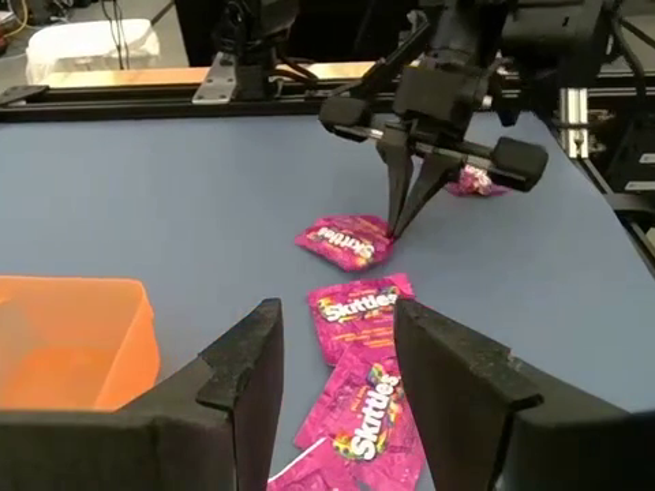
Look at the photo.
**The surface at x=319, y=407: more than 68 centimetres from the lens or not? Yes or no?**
No

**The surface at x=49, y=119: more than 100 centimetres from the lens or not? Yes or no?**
No

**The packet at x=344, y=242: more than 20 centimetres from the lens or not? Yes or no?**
Yes

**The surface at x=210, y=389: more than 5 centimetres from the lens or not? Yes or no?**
Yes

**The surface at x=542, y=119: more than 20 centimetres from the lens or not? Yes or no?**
Yes

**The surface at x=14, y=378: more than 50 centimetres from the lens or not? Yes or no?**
No

